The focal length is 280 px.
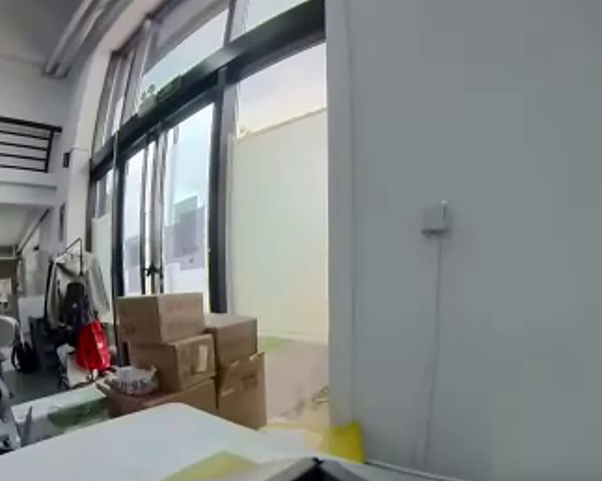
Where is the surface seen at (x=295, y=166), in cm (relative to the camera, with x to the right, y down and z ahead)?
(-3.1, -39.7, 156.5)

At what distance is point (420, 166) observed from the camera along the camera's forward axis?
0.889 metres

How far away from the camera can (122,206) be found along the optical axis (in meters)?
2.699

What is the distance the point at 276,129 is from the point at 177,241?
1.047m

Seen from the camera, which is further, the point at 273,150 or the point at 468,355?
the point at 273,150

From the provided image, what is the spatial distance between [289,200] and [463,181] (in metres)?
0.921

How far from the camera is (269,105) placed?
5.809 ft

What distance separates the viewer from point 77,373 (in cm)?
206.0

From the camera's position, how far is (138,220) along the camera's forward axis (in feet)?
7.919

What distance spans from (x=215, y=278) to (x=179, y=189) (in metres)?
0.838

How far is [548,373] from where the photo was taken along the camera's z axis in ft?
1.861

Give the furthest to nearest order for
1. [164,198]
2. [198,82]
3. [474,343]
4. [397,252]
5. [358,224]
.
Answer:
[164,198] → [198,82] → [358,224] → [397,252] → [474,343]

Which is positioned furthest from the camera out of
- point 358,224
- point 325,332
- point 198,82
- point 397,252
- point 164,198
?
point 164,198

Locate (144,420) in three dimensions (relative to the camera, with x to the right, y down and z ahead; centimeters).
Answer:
(-35.4, 36.7, 48.8)

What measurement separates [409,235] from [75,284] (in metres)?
2.722

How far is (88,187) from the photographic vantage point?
10.894 feet

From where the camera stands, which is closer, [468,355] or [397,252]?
[468,355]

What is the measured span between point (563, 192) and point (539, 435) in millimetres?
719

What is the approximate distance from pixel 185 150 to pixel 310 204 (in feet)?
4.233

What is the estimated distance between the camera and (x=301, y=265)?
1.447m

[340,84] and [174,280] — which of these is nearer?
[340,84]

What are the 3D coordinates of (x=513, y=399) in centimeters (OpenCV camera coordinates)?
(62.9, 42.8, 60.3)

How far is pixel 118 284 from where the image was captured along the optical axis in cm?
255.0
